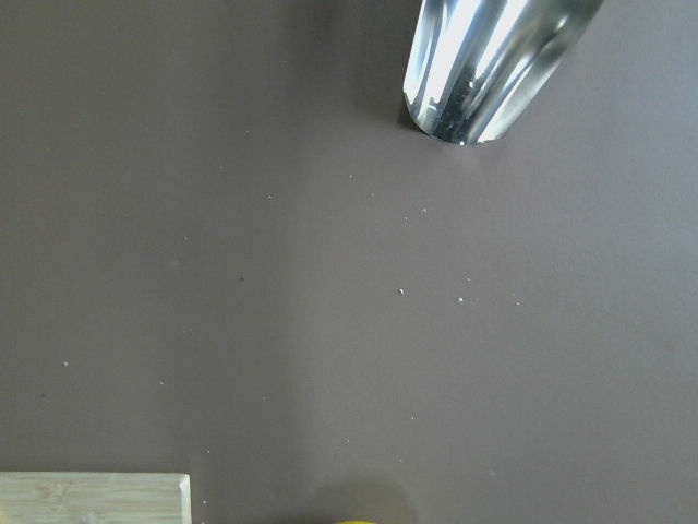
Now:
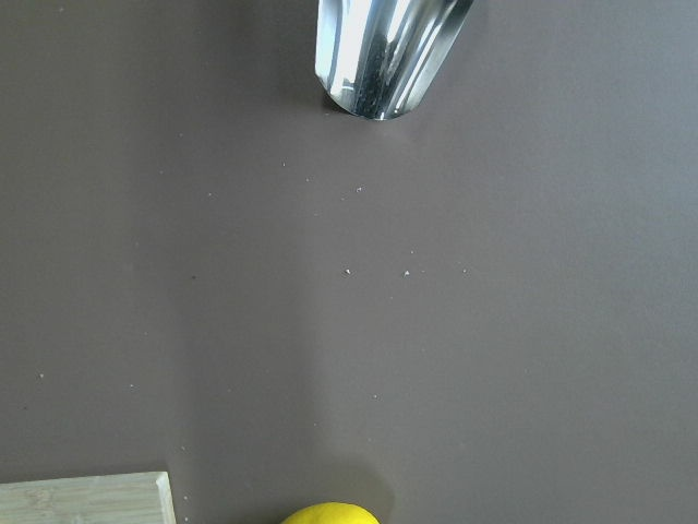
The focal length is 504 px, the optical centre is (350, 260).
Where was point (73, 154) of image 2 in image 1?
[129, 136]
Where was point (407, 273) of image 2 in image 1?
[461, 300]
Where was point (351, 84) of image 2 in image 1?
[435, 104]
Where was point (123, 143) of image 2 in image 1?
[185, 132]
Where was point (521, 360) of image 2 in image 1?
[559, 397]
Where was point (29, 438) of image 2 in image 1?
[45, 427]
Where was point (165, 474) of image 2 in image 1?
[187, 477]
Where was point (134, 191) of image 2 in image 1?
[190, 183]
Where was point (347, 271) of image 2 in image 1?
[400, 290]
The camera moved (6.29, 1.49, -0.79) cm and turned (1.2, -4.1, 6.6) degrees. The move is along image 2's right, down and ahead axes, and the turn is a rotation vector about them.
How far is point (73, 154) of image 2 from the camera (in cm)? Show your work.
In image 1: (129, 136)
Lens distortion: small
Without the rotation = (129, 136) rotated by (-1.2, 4.1, -6.6) degrees = (160, 174)
Parallax in x = 160 − 73 = 87 px
Pixels from centre = 160 − 350 = -190 px
Depth = (focal length × move right − pixels from centre × move ahead) / parallax = (504 × 6.29 − (-190) × (-0.79)) / 87 = (3170.16 − 150.1) / 87 = 3020.06 / 87 = 34.7 cm
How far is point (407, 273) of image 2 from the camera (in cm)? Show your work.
In image 1: (461, 300)
Lens distortion: small
Without the rotation = (461, 300) rotated by (-1.2, 4.1, -6.6) degrees = (504, 296)
Parallax in x = 504 − 407 = 97 px
Pixels from centre = 504 − 350 = 154 px
Depth = (focal length × move right − pixels from centre × move ahead) / parallax = (504 × 6.29 − 154 × (-0.79)) / 97 = (3170.16 − (-121.66)) / 97 = 3291.82 / 97 = 33.9 cm
